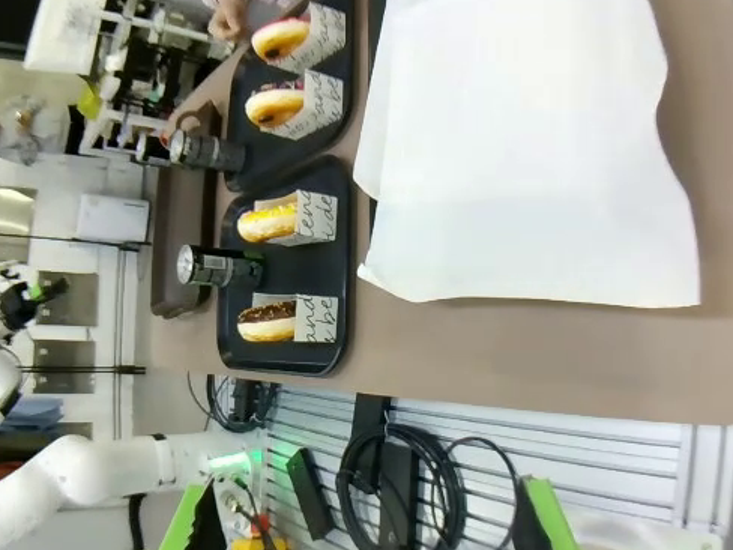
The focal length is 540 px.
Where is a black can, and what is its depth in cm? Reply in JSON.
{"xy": [203, 266], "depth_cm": 69.0}
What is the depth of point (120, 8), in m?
2.52
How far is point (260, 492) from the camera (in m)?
1.04
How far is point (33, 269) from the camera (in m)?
3.71
